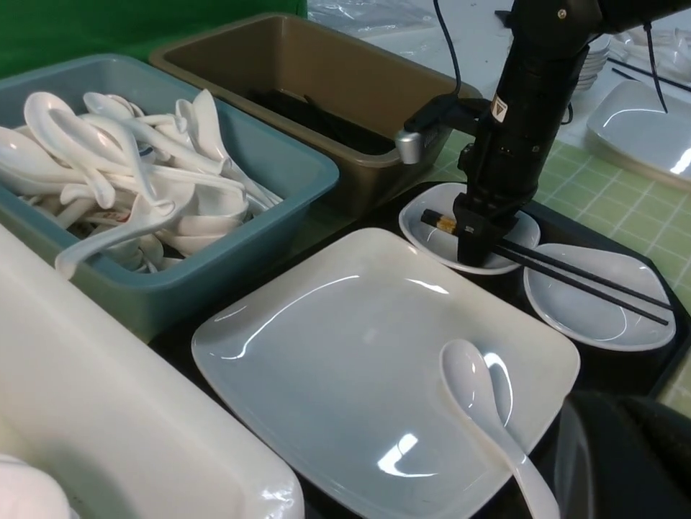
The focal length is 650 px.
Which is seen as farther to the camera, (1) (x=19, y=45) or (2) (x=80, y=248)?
(1) (x=19, y=45)

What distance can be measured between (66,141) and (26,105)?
0.08m

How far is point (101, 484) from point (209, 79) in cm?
50.9

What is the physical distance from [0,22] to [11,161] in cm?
15.4

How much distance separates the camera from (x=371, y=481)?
0.42 meters

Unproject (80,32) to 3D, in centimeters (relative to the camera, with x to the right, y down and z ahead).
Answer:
(-26.2, -22.5, 66.0)

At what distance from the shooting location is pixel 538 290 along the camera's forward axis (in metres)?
0.58

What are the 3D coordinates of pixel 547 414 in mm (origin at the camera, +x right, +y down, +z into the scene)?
(151, 115, 479)

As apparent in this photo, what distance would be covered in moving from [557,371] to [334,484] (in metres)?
0.20

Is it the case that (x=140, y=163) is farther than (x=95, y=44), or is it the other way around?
(x=95, y=44)

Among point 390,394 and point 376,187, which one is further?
point 376,187

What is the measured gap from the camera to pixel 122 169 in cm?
52.3

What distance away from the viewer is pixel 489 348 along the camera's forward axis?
0.53m

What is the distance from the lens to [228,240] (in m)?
0.48

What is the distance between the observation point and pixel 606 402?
0.11 metres

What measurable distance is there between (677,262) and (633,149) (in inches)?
8.75

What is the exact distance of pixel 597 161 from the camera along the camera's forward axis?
0.82 meters

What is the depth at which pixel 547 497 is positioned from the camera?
1.363ft

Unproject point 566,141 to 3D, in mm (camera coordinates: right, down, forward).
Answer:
(292, -156, 854)

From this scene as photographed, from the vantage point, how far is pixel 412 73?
2.489 feet

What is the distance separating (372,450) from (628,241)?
40.5 cm

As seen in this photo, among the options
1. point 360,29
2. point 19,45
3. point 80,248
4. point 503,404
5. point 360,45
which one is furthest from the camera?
point 360,29

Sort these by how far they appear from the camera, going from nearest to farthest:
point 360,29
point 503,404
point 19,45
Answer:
1. point 503,404
2. point 19,45
3. point 360,29
